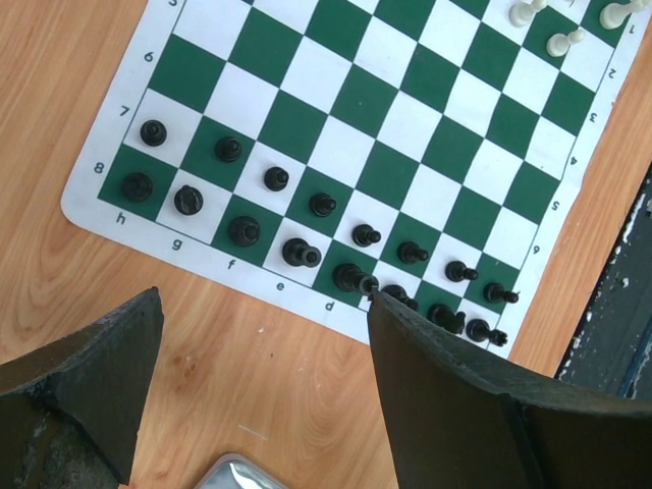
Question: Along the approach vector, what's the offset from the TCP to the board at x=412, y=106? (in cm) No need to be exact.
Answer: The board at x=412, y=106 is 19 cm ahead.

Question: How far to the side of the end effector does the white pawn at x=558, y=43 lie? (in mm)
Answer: Probably 212 mm to the right.

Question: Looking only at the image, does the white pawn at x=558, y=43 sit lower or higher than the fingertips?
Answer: In the image, the white pawn at x=558, y=43 appears higher than the fingertips.

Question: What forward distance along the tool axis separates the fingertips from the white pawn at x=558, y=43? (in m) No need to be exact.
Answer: About 0.24 m along the axis.

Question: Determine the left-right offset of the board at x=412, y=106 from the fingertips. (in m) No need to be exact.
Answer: 0.10 m to the right, more or less.

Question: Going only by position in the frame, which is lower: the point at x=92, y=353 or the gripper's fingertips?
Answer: In the frame, the point at x=92, y=353 appears lower than the gripper's fingertips.

